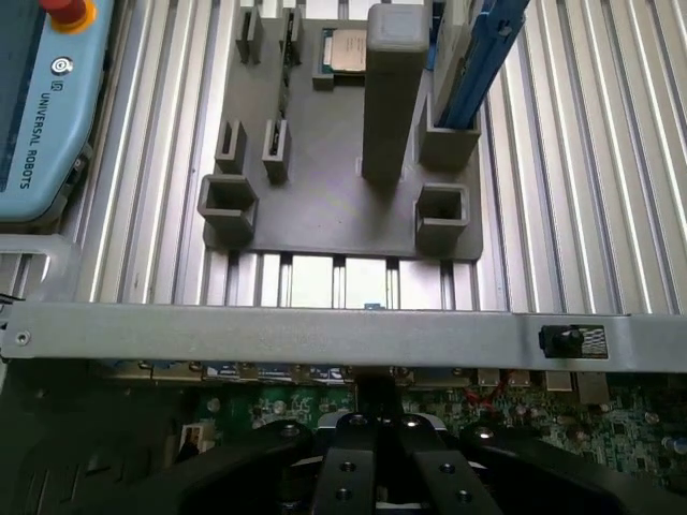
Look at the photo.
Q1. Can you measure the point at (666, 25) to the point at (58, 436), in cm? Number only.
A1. 53.2

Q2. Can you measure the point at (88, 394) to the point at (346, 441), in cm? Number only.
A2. 12.4

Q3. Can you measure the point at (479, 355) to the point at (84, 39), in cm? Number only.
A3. 40.1

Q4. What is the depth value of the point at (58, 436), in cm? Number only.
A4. 15.2

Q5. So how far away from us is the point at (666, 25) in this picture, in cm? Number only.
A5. 37.7

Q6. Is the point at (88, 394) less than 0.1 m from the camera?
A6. no

